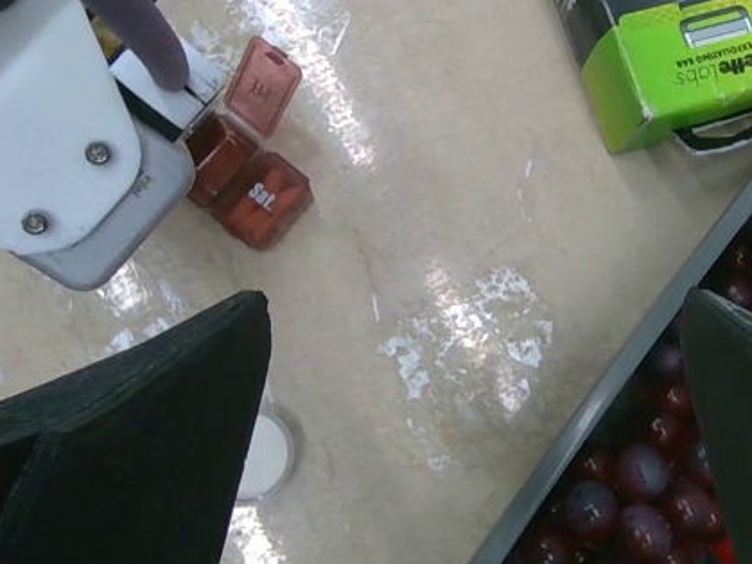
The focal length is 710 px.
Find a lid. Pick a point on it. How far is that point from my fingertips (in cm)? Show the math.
Where the fingertips would meet: pixel (474, 306), depth ≈ 14.9 cm
Lid: pixel (264, 83), depth ≈ 30.4 cm
Forward = object depth − fingertip depth = 30.4 − 14.9 = 15.5 cm
Right of the fingertips ≈ -9.2 cm
Down from the fingertips ≈ -7.7 cm
Straight-line distance = √(forward² + right² + down²) = √(15.5² + (-9.2)² + (-7.7)²) = 19.6 cm
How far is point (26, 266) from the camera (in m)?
0.313
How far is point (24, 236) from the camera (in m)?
0.151
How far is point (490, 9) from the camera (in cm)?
36.3
